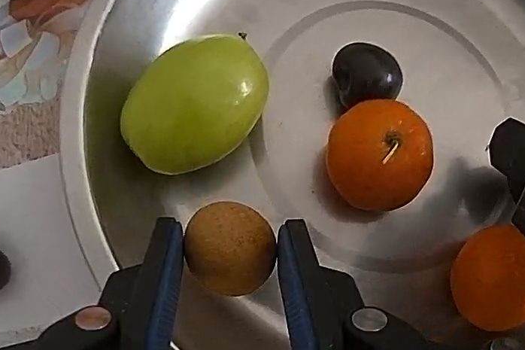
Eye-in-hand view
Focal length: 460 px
On the screen, to get to the mandarin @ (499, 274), which vertical direction does the green fruit @ (198, 100) need to take?

down

From the camera's view, to reach the small brown fruit @ (226, 239), which way must the mandarin travel horizontally?

left

If the robot picked up the mandarin, which horizontal direction would it need to carry it to reach the green fruit @ (198, 100)?

left

With the gripper fingers opening to 8 cm, is the green fruit @ (198, 100) narrow enough to fit between them? Answer yes or no.

yes

In this photo, which way must the green fruit @ (198, 100) travel vertically to reach the small brown fruit @ (226, 239): up or down?

down

